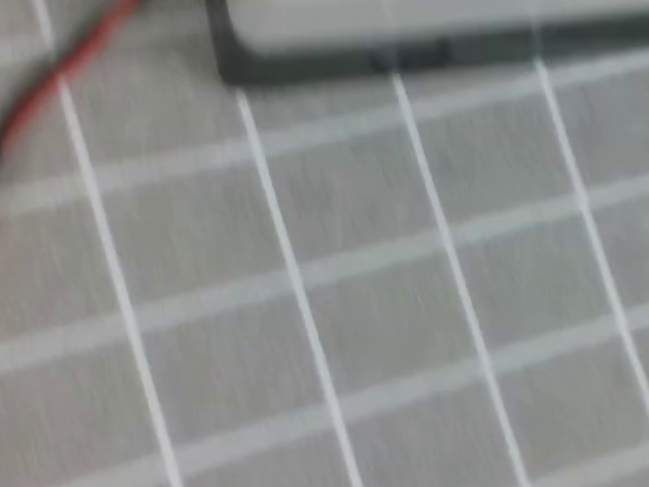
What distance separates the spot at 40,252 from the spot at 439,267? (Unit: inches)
4.4

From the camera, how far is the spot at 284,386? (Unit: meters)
0.279

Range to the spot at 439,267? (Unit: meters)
0.296

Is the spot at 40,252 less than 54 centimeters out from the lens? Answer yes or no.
Yes

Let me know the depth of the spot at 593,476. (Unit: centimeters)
29.0

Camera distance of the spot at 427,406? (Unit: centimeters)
28.5

